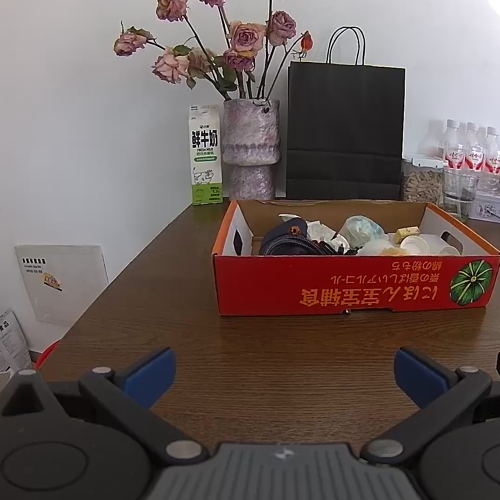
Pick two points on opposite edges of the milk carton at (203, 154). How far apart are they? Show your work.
True size ≈ 7.3 cm
Opposite edges: (189, 155), (221, 154)
Apparent size = √((221 − 189)² + (155 − 154)²) = 32 px
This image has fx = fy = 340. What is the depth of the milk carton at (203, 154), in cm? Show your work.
Depth = focal length × true size ÷ apparent size = 340 × 7.3 ÷ 32 = 77.6 cm
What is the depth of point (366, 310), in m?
0.369
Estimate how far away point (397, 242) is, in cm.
43.3
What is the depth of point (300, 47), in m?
0.580
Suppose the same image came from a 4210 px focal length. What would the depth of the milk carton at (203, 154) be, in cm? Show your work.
Depth = focal length × true size ÷ apparent size = 4210 × 7.3 ÷ 32 = 960.4 cm
